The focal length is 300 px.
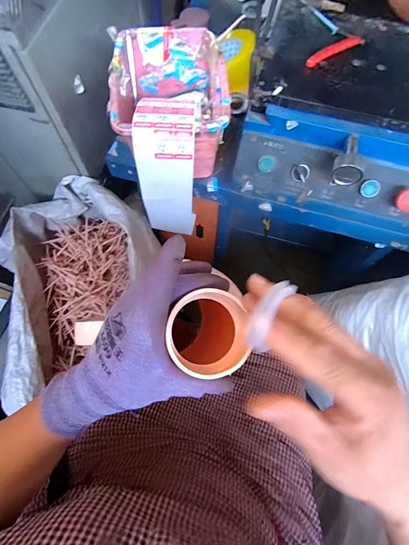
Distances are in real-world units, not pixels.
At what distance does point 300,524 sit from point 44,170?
0.86m

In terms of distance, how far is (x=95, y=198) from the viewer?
2.275 feet

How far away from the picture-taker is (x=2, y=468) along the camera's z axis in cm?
24.7

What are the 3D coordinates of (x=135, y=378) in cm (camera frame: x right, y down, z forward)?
(-5.4, 8.3, 23.2)

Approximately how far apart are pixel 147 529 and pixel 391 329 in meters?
0.46

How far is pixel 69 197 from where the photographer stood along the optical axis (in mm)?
749

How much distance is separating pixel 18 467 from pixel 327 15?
72.2 cm

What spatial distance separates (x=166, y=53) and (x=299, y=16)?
225 millimetres

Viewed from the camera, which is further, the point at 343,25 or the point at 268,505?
the point at 343,25

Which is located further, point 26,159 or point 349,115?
point 26,159

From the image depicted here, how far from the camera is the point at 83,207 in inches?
30.73

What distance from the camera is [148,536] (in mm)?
239

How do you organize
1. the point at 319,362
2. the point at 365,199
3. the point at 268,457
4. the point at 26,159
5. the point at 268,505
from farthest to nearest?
the point at 26,159
the point at 365,199
the point at 268,457
the point at 268,505
the point at 319,362

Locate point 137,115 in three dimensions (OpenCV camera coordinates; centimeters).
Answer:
(-9.7, -22.6, 42.6)

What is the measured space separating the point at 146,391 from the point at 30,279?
0.59 meters

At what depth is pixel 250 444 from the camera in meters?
0.46

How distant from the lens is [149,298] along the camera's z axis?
21.7 cm

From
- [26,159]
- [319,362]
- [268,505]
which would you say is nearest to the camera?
[319,362]

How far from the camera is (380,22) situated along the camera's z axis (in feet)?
1.58

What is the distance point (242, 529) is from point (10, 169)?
83.6 centimetres

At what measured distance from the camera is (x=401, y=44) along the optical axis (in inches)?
18.34

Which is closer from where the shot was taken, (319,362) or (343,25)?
(319,362)

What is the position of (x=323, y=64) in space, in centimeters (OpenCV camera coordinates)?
(18.1, -31.6, 45.1)
